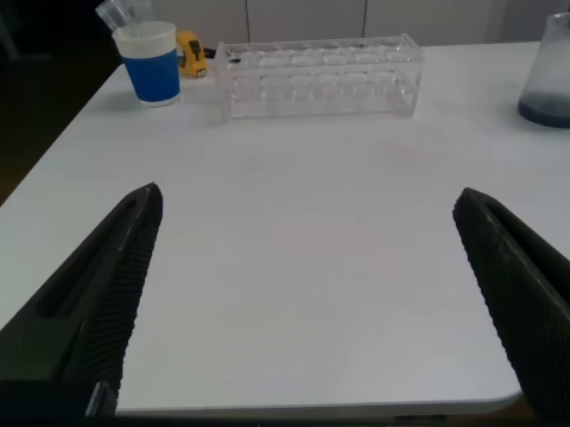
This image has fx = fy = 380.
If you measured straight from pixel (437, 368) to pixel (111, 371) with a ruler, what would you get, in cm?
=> 20.4 centimeters
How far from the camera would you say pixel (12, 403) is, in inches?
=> 2.2 inches
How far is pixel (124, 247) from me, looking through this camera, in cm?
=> 8.8 centimeters
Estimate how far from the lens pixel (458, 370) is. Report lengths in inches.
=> 8.9 inches
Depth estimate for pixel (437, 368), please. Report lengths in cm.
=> 22.8 centimeters
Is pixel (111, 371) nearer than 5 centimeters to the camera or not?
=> nope
